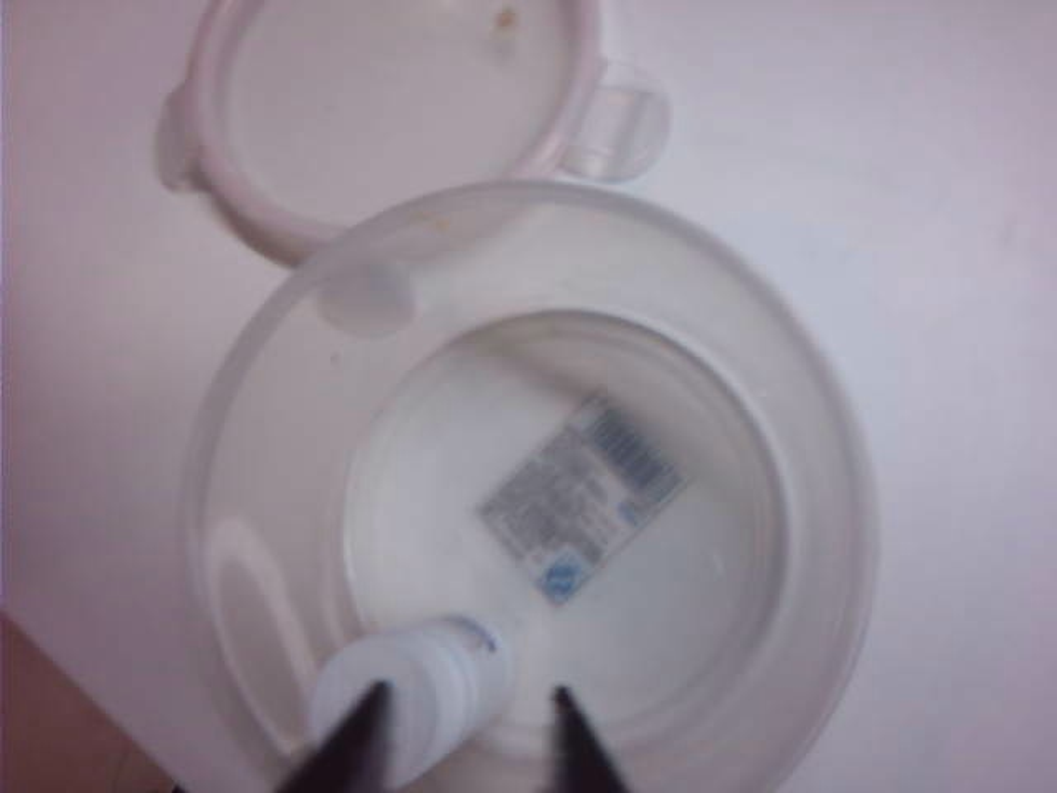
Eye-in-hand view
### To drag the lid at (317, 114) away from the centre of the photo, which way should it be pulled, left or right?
left

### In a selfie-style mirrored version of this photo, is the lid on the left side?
no

